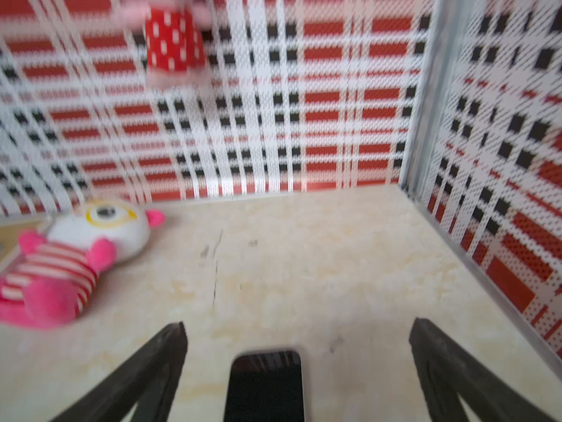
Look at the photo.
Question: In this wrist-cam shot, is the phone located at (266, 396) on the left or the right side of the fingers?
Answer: left

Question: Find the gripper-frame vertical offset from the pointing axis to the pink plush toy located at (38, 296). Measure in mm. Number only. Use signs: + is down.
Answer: 99

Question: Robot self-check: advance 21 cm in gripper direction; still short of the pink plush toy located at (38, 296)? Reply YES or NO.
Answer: NO

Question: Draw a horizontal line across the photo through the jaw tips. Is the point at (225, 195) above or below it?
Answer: above

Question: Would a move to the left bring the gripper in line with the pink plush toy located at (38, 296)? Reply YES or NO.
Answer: YES

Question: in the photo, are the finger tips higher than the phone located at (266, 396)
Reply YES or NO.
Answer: YES

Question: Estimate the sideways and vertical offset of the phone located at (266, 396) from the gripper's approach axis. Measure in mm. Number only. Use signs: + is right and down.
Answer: [-28, 153]

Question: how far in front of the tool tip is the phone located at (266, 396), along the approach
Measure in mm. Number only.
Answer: 58

